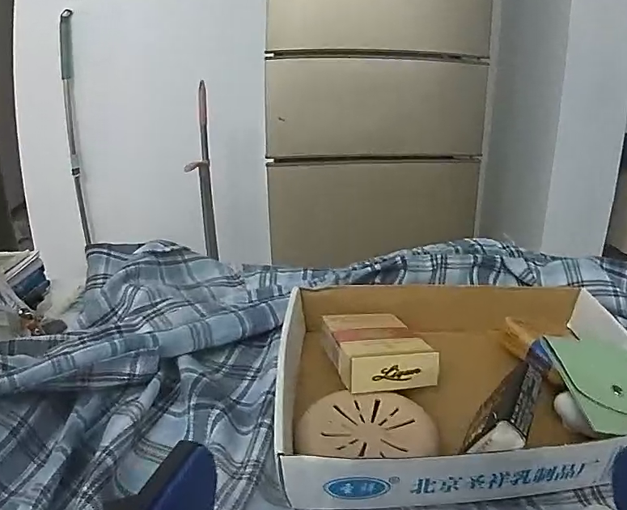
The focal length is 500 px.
| depth reading for the green pouch located at [602, 389] | 10.0 inches |
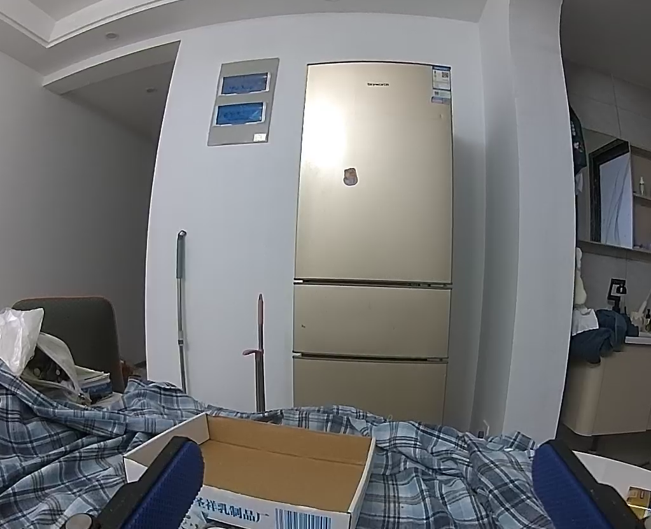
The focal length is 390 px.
| depth reading for the blue plaid cloth located at [462, 514] | 12.6 inches |
